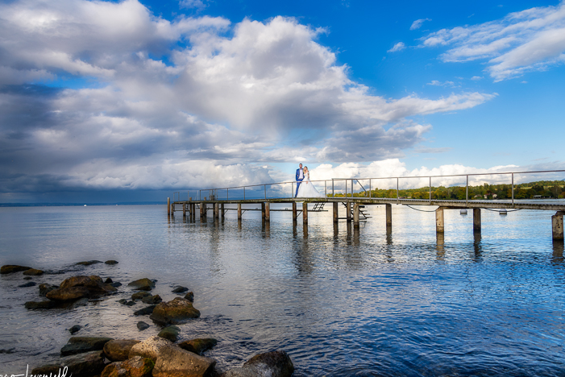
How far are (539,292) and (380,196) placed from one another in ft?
63.9

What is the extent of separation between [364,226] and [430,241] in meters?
13.3

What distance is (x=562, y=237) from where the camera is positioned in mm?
21422

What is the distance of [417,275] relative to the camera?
13763 mm

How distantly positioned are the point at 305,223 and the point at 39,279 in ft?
81.3

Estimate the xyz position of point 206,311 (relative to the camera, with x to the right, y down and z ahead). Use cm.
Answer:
(-226, 366, 1002)

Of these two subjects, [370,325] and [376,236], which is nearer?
[370,325]

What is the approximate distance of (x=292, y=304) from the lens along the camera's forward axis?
10377 mm

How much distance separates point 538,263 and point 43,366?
740 inches

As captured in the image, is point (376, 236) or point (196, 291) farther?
point (376, 236)

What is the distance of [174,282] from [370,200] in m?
19.9

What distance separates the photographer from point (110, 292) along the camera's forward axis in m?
12.5

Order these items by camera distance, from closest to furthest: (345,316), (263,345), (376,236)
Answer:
1. (263,345)
2. (345,316)
3. (376,236)

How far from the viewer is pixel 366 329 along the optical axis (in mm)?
8282

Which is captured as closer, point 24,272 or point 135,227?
point 24,272

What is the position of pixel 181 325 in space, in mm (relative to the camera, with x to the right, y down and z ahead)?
(-2665, 3615, 8872)

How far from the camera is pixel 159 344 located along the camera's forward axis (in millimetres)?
6599

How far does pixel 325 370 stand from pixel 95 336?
5.66 m

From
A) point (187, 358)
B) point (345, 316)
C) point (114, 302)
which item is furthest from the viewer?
point (114, 302)

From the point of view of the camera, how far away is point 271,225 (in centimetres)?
4478

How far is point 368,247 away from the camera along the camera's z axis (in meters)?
21.9

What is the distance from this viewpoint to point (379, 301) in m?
10.4

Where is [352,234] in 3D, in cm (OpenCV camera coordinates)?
(590, 398, 2943)
